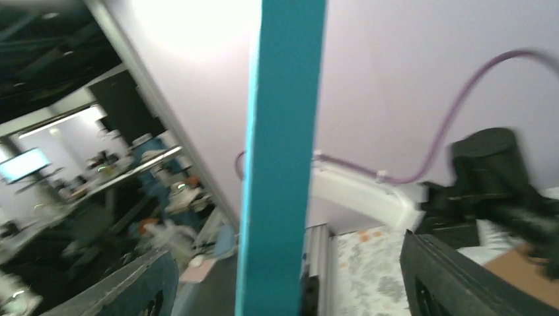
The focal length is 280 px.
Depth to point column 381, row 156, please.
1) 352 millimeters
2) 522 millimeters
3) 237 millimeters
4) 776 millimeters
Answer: 4)
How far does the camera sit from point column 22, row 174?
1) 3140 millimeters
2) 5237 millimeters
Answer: 1)
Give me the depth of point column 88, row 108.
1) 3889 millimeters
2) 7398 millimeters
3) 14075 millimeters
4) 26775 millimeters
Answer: 1)
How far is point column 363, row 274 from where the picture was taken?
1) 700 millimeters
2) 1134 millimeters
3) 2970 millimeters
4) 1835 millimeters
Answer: 1)
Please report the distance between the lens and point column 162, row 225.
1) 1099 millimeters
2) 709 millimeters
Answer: 1)
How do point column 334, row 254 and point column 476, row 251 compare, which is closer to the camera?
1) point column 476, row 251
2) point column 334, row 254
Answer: 1)
